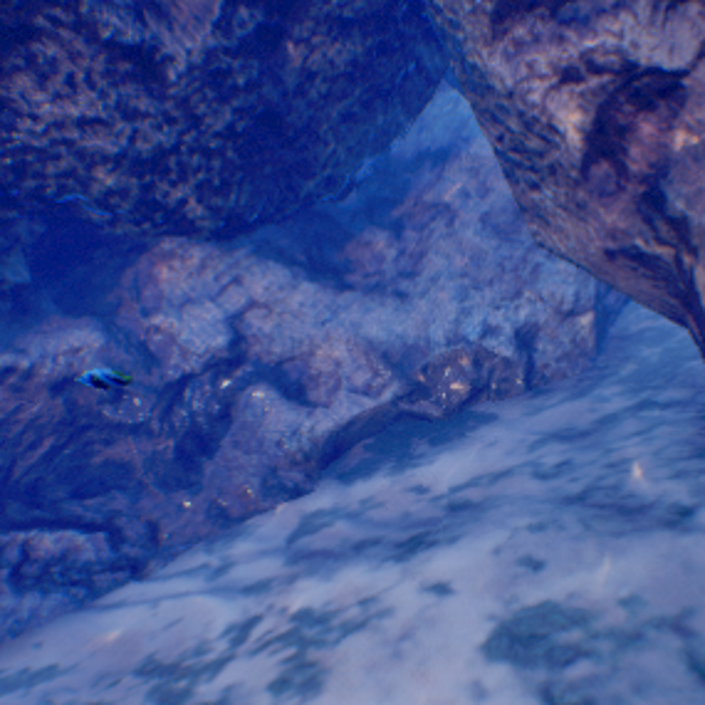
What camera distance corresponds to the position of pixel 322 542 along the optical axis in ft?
16.1

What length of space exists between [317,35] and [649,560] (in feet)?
12.9

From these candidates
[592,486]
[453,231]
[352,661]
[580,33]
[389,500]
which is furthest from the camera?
[453,231]

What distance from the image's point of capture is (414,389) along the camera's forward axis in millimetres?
6577

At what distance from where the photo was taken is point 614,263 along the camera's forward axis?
4.97 m

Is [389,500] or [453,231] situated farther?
[453,231]

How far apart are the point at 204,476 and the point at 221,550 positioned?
1168 mm

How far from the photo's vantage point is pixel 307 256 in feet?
23.4

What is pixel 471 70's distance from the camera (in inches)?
194

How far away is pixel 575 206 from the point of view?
4921 millimetres

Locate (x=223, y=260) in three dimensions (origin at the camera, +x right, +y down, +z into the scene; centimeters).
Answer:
(-101, -71, 680)

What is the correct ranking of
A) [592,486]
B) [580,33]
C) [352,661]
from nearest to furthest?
[352,661] → [592,486] → [580,33]

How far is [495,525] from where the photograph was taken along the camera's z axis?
414 cm

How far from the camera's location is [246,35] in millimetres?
5155

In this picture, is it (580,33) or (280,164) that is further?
(280,164)

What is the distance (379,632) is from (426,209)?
4.73 metres

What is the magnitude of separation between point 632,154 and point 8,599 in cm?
492

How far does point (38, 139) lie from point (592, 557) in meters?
3.97

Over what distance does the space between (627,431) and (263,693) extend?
8.90 feet

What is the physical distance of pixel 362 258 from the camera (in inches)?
284

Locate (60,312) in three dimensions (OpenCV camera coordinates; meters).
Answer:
(-2.29, -0.27, 6.75)

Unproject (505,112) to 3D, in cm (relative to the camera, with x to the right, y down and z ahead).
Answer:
(96, -142, 489)

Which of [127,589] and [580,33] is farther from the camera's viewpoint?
[127,589]
